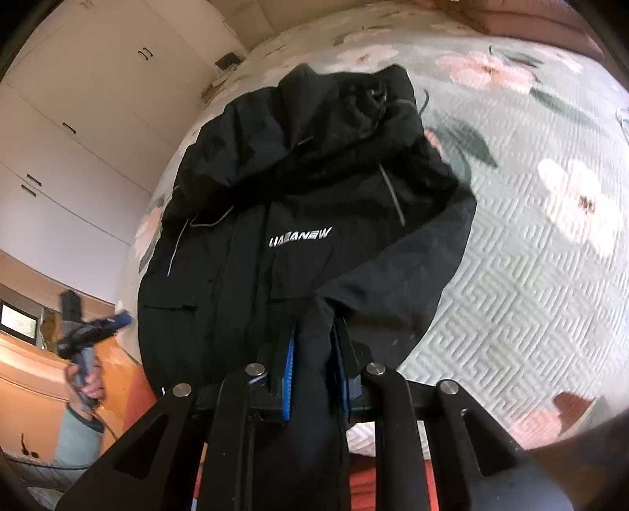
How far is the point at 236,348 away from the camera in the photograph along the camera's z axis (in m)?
0.242

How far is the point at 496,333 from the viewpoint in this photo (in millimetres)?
160

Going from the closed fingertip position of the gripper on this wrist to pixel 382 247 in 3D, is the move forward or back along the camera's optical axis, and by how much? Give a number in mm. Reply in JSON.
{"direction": "forward", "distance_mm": 93}

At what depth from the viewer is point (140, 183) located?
1.120 m

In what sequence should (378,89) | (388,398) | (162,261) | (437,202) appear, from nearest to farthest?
(388,398)
(437,202)
(378,89)
(162,261)

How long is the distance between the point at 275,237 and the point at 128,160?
1.412 meters

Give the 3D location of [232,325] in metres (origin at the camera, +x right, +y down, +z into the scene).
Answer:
(-0.092, 0.073, 0.255)

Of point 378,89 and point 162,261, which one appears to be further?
point 162,261

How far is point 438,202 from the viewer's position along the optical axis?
209 mm

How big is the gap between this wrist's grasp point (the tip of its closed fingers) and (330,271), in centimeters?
11.0

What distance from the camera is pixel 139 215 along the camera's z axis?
113.0cm

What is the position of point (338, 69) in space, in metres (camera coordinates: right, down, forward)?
(0.061, -0.481, 0.464)

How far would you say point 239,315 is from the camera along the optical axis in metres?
0.257

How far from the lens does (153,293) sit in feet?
1.111

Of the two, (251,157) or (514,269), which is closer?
(514,269)

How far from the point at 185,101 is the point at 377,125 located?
72.98 inches

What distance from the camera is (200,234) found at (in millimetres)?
352

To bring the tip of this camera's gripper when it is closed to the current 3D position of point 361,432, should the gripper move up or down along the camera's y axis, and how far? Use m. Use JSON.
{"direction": "down", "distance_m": 0.122}

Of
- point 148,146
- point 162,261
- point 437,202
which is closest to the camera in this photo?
point 437,202

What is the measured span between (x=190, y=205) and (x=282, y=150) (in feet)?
0.573

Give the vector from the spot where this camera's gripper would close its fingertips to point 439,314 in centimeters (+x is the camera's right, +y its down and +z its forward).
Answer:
(11.1, 1.2, 6.2)

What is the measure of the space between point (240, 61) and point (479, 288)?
7.123ft

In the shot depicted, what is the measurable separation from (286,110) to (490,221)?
286mm

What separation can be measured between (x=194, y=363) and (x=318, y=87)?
0.402 m

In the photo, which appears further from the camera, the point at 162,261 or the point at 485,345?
the point at 162,261

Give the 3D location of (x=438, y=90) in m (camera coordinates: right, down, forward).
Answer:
(0.217, -0.296, 0.301)

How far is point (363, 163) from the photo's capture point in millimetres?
249
